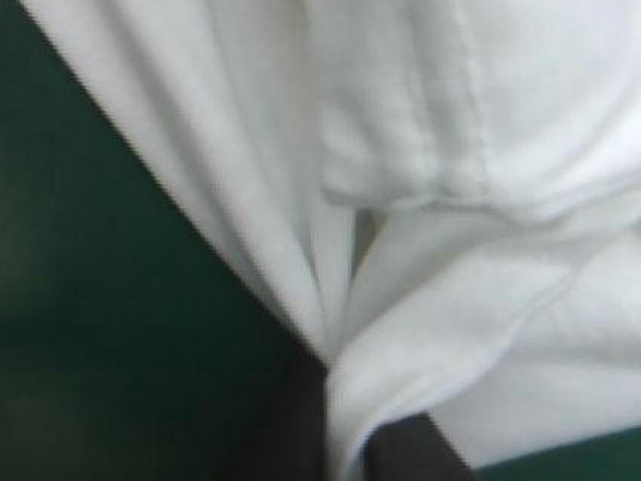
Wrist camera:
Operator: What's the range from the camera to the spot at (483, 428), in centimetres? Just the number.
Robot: 12.4
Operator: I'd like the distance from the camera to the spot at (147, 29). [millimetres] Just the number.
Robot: 107
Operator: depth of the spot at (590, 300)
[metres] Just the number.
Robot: 0.124
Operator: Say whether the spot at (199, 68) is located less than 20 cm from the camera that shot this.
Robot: yep
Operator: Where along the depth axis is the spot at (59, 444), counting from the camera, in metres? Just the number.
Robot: 0.120
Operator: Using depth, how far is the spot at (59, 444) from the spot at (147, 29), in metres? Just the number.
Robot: 0.066
